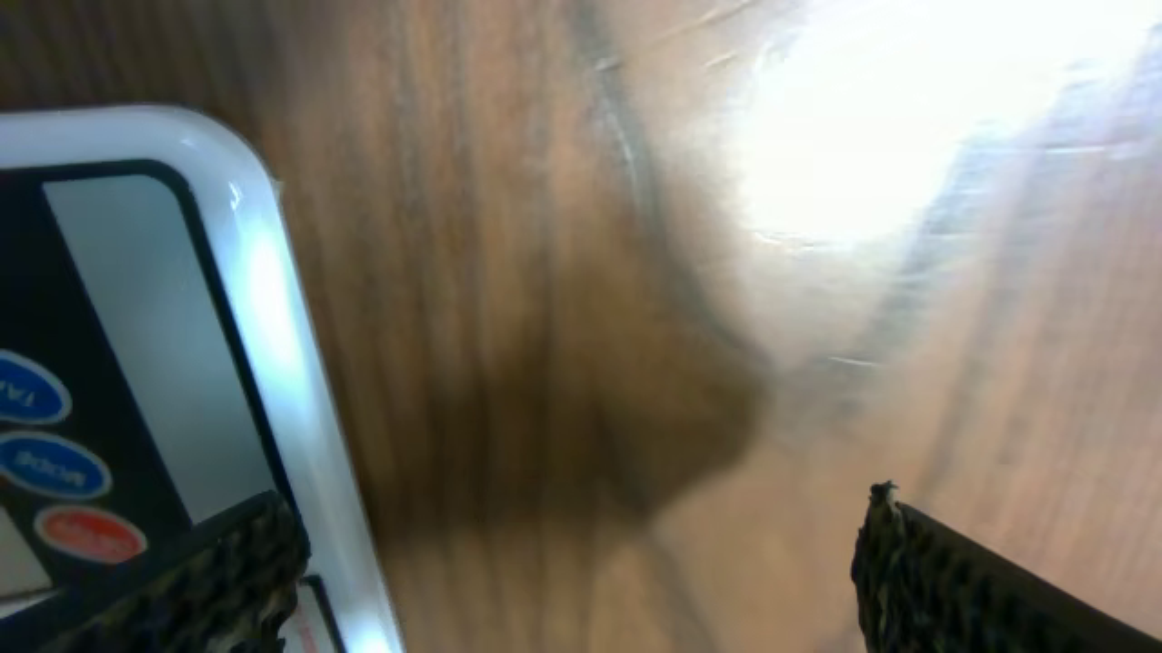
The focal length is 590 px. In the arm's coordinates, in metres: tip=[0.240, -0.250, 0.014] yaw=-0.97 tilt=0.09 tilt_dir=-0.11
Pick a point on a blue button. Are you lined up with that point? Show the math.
Blue button: pixel (33, 392)
Going straight down, the gripper lands at: (573, 451)
Gap right in the image ≈ -0.078 m
Gap up in the image ≈ 0.027 m
Image right, in the arm's axes = (cos(yaw), sin(yaw)) = (cos(-0.97), sin(-0.97)) = (0.565, -0.825)
Image up, in the arm's axes = (-sin(yaw), cos(yaw)) = (0.825, 0.565)
Move = gap right · image right + gap up · image up = -0.078 · (0.565, -0.825) + 0.027 · (0.825, 0.565) = (-0.022, 0.080) m
Target = tip + move = (0.240, -0.250) + (-0.022, 0.080) = (0.218, -0.170) m
Length of the move = √((-0.022)² + 0.080²) = 0.083 m
Lined up (within 0.02 m)? 0.083 ≥ 0.02, so no
